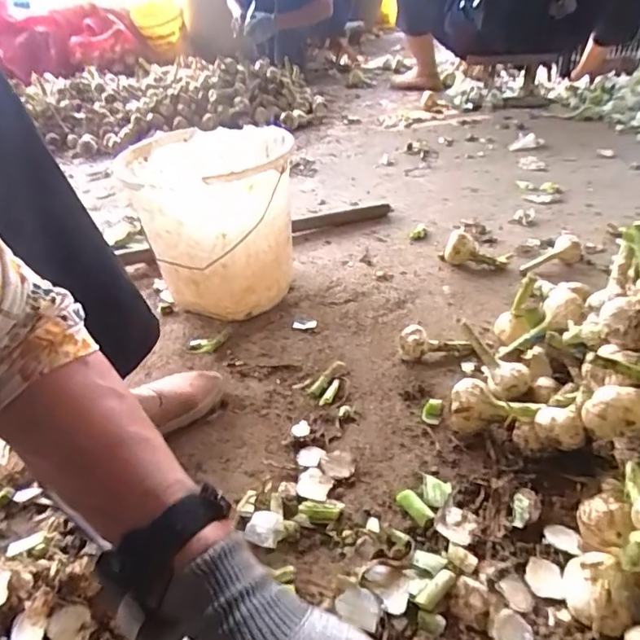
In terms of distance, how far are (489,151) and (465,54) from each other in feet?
1.691

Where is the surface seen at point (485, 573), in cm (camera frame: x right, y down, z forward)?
(15.3, 23.4, 47.4)

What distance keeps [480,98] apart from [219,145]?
1.161 meters

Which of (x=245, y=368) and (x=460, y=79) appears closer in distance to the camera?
(x=245, y=368)

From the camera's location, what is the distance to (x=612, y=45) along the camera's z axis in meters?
1.653

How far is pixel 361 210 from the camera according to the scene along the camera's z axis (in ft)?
3.725

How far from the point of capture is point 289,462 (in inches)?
23.73

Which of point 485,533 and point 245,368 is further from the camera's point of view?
point 245,368

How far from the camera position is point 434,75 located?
189.0 centimetres

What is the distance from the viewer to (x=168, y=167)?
0.830m

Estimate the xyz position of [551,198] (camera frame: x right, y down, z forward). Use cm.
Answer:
(50.8, -26.7, 112.4)

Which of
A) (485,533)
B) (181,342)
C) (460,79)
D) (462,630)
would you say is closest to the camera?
(462,630)

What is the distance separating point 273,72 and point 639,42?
3.974ft

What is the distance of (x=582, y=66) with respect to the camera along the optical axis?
5.856 ft

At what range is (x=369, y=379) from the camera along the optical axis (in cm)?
71.3

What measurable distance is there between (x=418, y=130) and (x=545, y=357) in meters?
1.099

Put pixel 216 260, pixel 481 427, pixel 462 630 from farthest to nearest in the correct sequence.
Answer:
pixel 216 260 → pixel 481 427 → pixel 462 630

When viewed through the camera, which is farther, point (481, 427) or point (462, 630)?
point (481, 427)

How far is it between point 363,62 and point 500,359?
2.056 metres

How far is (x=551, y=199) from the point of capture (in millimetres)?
1119

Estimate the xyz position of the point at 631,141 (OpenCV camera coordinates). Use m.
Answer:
(0.820, -0.471, 1.351)

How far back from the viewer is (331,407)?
672mm

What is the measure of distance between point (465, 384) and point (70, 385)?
44.5cm
